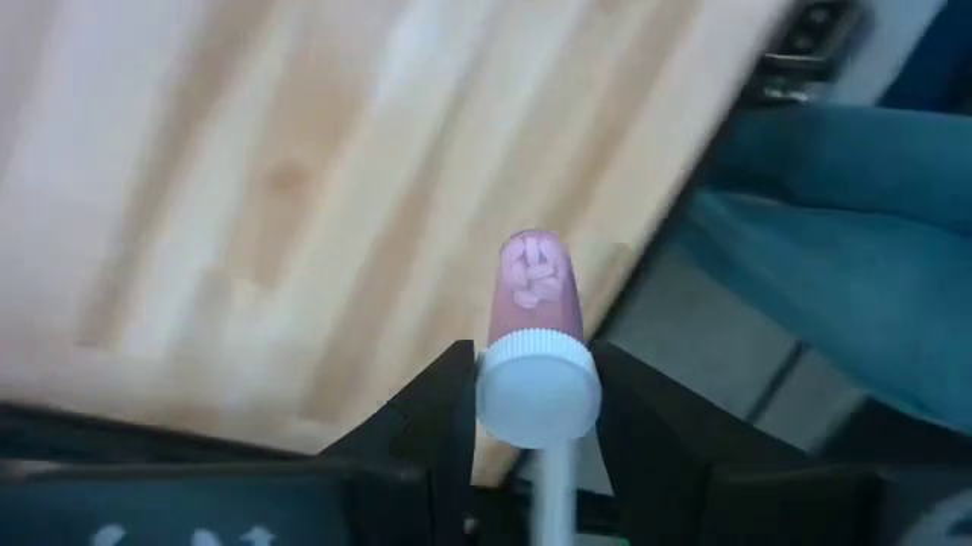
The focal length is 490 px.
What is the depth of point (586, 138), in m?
0.336
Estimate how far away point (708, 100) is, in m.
0.360
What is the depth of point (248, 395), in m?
0.322
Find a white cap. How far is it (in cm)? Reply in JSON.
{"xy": [538, 385], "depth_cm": 9.3}
